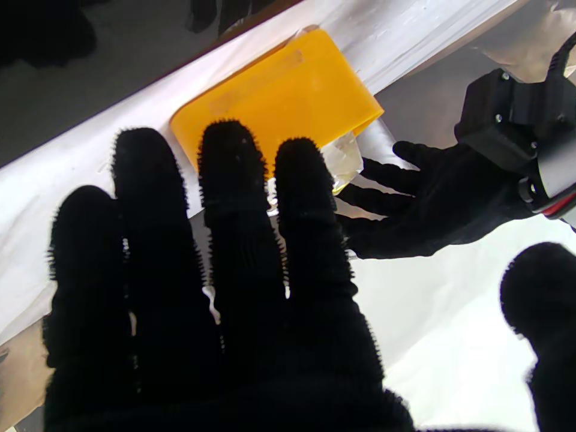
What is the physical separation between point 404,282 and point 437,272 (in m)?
0.06

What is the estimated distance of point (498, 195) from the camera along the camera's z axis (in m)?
0.24

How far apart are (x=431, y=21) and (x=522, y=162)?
0.21 meters

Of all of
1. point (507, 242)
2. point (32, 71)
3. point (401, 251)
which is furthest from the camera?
point (507, 242)

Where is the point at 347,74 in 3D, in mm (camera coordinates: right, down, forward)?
(31, -77, 182)

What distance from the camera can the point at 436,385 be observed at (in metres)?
0.55

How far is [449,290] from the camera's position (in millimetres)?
556

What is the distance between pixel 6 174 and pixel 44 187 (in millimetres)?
30

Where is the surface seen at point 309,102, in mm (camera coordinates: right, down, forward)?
(11, -61, 178)

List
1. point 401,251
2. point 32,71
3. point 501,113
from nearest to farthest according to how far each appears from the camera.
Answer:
point 32,71 < point 501,113 < point 401,251

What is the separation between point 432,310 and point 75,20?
1.942 ft

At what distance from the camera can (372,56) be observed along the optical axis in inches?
13.08

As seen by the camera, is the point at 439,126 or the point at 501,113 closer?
the point at 501,113

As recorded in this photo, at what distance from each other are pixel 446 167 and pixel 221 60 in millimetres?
193

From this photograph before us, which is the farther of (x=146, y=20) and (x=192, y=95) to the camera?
(x=192, y=95)

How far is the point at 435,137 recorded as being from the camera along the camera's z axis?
0.57m

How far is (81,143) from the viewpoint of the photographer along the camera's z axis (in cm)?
14.5

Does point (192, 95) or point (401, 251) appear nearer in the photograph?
point (192, 95)

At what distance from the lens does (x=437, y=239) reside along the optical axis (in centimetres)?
25.2

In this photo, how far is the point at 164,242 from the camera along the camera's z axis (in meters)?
0.09

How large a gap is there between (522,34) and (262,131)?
66.1cm

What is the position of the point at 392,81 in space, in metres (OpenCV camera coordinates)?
(0.166, -0.217, 0.547)

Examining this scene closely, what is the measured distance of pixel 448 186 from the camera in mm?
255
